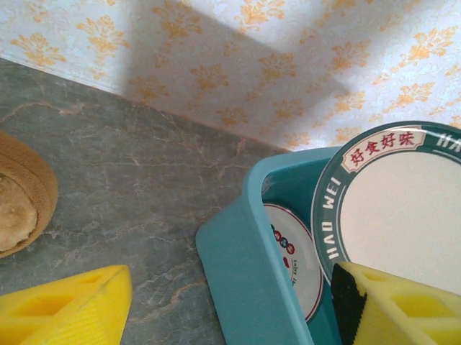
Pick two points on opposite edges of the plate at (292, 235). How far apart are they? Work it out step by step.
Physical span ≈ 14.8 cm
Edge pixels: (282, 207), (317, 307)
Apparent span = sqrt((317 - 282)^2 + (307 - 207)^2) = 106 px
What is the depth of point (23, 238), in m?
0.266
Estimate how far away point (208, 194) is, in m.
0.442
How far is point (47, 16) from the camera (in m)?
0.319
